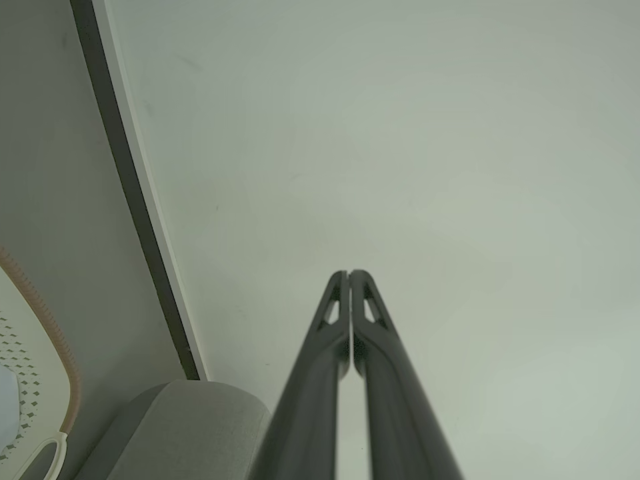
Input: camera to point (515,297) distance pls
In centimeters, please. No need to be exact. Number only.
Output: 74
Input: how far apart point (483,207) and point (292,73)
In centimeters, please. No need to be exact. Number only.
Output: 46
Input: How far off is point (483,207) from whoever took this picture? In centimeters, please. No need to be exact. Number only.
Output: 66
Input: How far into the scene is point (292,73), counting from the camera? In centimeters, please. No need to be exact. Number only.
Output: 59
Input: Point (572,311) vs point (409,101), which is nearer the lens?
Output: point (409,101)
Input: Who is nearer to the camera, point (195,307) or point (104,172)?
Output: point (104,172)
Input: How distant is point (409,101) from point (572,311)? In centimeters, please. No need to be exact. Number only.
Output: 65
